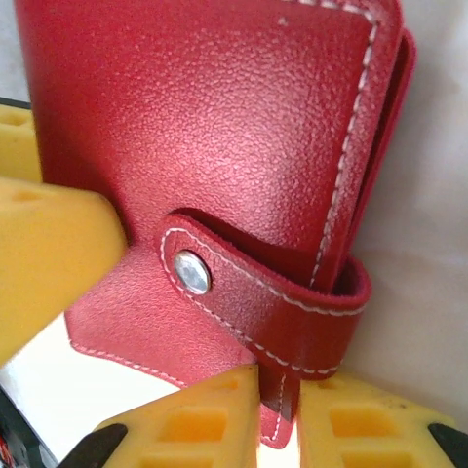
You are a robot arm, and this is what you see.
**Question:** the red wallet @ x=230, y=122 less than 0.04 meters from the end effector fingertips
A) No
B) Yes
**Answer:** A)

